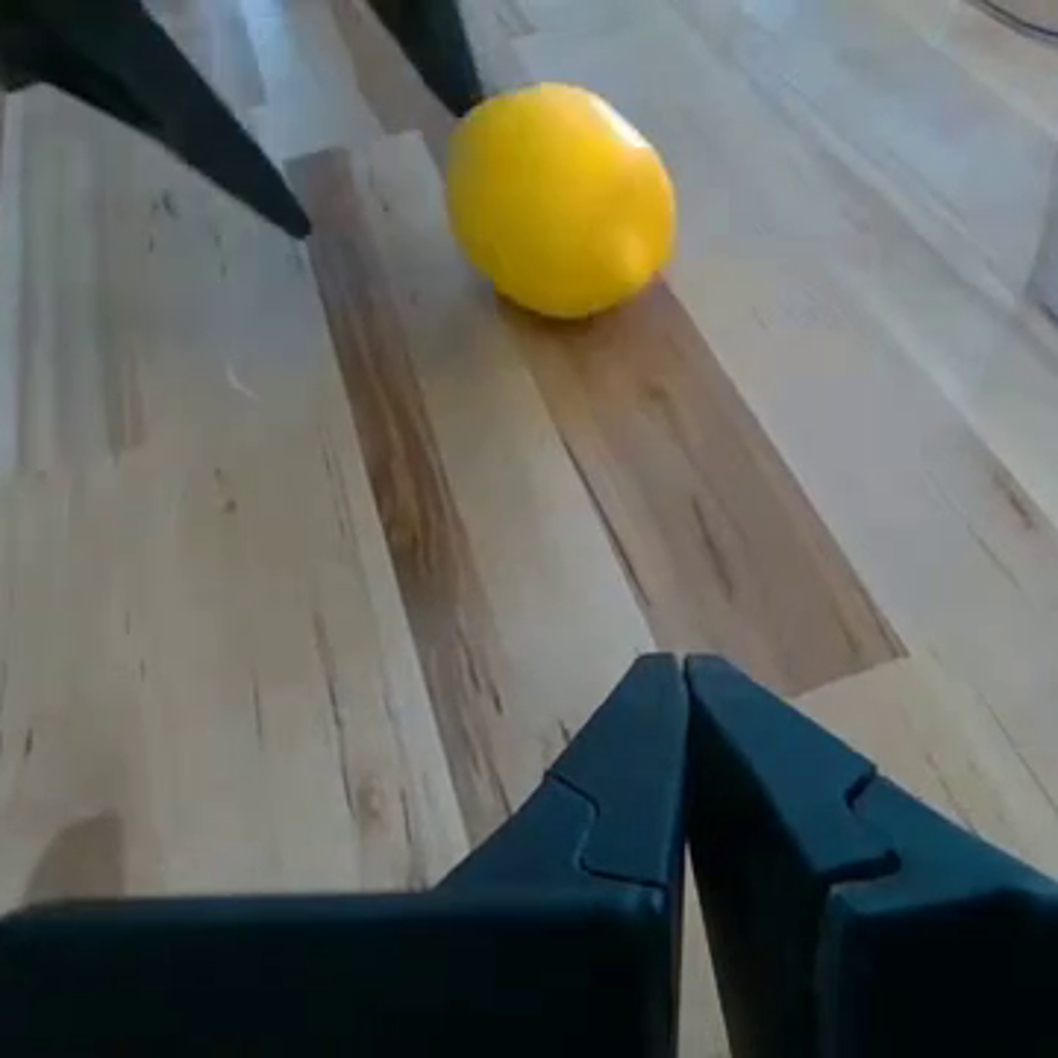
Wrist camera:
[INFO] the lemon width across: 59 mm.
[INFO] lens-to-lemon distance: 215 mm.
